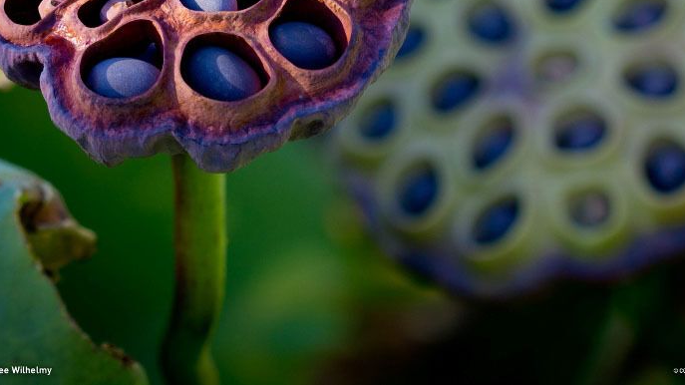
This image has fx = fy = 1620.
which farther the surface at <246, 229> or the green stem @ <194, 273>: the surface at <246, 229>
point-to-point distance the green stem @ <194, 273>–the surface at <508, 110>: 13.0 cm
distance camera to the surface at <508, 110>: 41.0 cm
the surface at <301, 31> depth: 26.1 cm
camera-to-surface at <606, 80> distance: 40.5 cm
